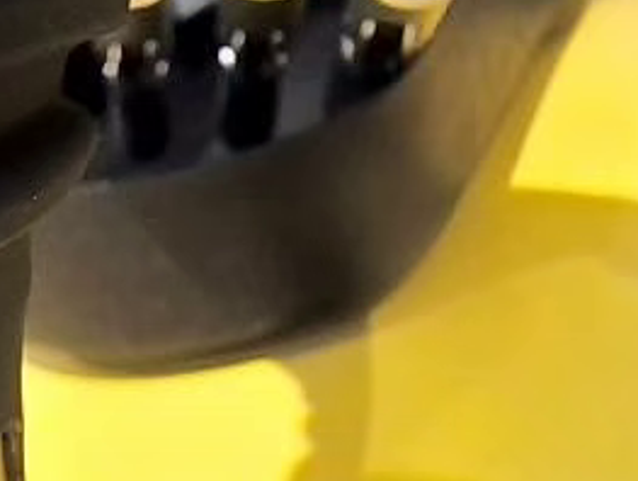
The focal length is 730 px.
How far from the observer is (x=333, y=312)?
0.519ft

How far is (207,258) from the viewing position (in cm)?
14.1

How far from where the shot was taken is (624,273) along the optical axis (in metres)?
0.151

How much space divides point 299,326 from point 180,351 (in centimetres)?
2.6

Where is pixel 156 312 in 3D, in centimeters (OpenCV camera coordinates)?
(-3.3, 1.5, 14.7)

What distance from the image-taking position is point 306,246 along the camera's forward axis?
0.478 feet

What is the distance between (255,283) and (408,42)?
54 mm

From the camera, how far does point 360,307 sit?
0.163 metres

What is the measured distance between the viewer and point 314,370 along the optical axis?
0.152 m

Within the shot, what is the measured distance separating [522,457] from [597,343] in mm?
27

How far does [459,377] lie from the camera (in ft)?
0.463

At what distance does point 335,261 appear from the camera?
15.2cm

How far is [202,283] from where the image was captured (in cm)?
14.4

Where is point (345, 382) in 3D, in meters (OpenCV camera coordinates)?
(0.005, 0.028, 0.147)

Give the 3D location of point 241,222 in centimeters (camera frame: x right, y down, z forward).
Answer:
(-1.5, -0.3, 13.9)
